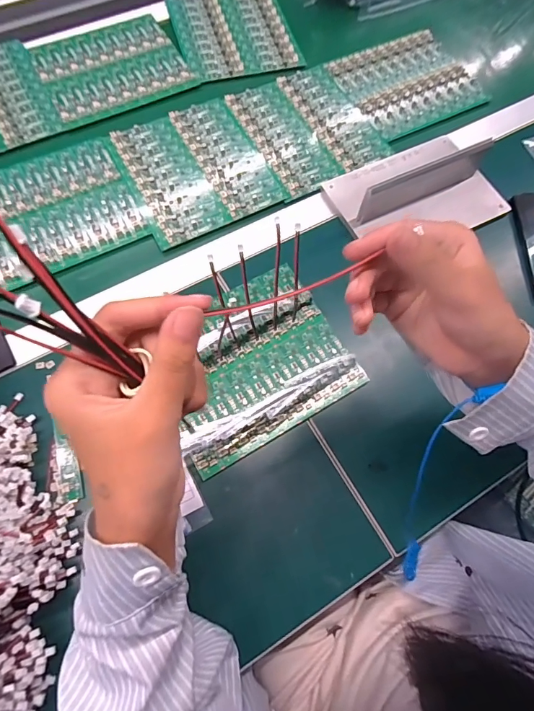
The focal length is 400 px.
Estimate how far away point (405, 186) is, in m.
0.462
